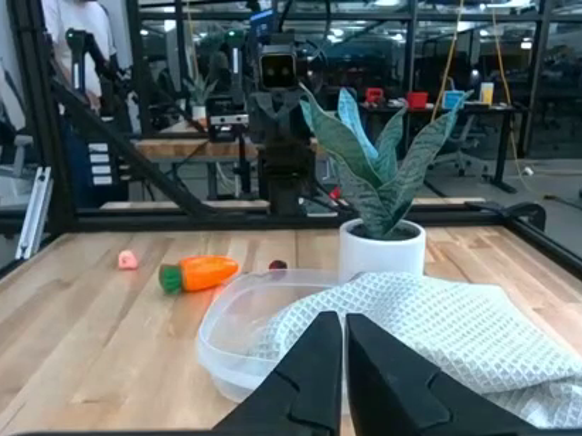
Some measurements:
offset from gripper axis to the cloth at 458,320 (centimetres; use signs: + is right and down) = [11, 13]
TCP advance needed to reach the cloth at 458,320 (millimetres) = 235
